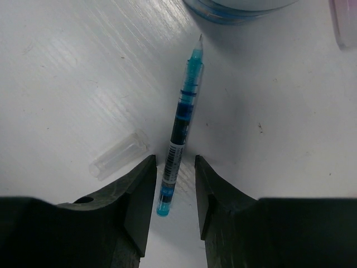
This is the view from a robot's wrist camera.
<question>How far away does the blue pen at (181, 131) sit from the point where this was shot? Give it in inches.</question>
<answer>About 5.4 in.</answer>
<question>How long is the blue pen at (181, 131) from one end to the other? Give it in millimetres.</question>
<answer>About 126 mm.</answer>
